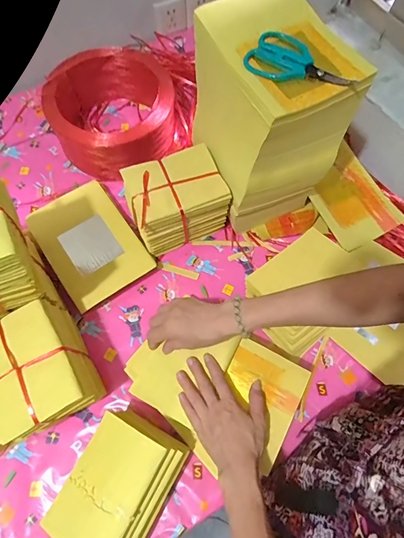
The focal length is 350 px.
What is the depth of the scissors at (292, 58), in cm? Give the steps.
Opposite edges: (254, 48), (350, 86)
Real size across the line of sight: about 14.2 cm
Apparent size = sqrt((350 - 254)^2 + (86 - 48)^2) = 103 px
Distance from the camera = focal length * real size / apparent size = 350 * 14.2 / 103 = 48.3 cm
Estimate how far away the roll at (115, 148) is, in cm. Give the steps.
Opposite edges: (42, 109), (174, 109)
Real size across the line of sight: about 29.3 cm
Apparent size = 174 - 42 = 132 px
Distance from the camera = focal length * real size / apparent size = 350 * 29.3 / 132 = 77.7 cm
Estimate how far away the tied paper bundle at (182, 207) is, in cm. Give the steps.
Opposite edges: (133, 219), (224, 180)
Real size across the line of sight: about 19.1 cm
Apparent size = sqrt((224 - 133)^2 + (219 - 180)^2) = 99 px
Distance from the camera = focal length * real size / apparent size = 350 * 19.1 / 99 = 67.5 cm
